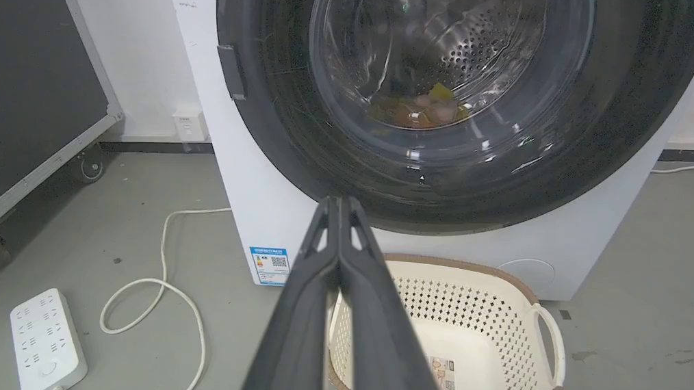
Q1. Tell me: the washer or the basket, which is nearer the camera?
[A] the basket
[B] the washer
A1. B

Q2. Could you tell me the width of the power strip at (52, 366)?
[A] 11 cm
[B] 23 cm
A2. A

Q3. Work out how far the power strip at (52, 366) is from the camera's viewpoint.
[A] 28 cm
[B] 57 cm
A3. B

